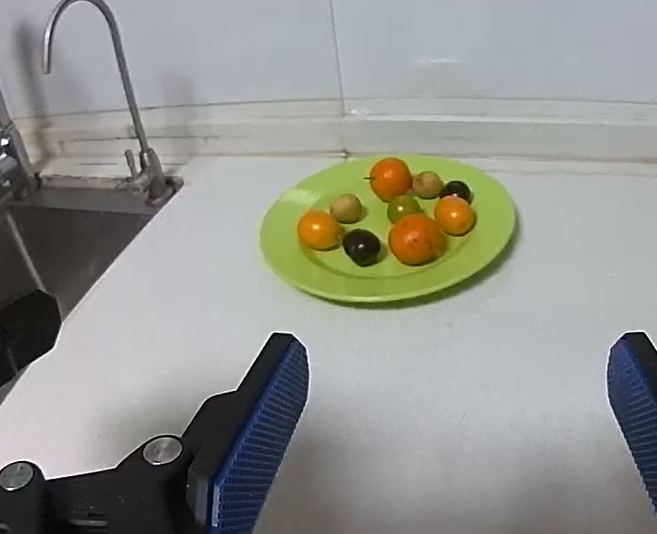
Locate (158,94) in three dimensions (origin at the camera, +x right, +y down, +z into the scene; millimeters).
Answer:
(-228, -211, 664)

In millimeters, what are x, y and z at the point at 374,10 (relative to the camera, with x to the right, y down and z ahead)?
(39, -259, 513)

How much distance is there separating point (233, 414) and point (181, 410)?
28.4 cm

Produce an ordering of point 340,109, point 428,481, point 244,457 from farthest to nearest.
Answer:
point 340,109
point 428,481
point 244,457

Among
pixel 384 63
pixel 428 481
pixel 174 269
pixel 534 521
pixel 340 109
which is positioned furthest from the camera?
pixel 340 109

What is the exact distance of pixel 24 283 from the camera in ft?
1.73

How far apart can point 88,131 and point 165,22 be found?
0.23 meters

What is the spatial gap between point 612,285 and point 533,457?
0.17 m

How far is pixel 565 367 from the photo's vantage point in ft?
1.07

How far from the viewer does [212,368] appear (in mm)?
383

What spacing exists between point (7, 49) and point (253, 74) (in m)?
0.45

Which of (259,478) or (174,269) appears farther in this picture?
(174,269)

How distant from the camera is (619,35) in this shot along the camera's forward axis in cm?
44.3

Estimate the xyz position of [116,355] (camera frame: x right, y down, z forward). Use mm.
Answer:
(-169, 72, 408)

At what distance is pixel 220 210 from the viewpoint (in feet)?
1.83

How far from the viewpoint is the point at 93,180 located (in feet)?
2.29

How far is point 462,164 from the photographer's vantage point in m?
0.51

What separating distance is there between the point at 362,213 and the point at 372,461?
24.5cm

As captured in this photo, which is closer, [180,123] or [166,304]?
[166,304]

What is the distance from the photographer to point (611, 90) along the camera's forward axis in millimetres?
481

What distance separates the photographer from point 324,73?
1.888ft

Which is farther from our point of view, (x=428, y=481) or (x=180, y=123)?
(x=180, y=123)

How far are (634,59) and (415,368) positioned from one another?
1.236ft
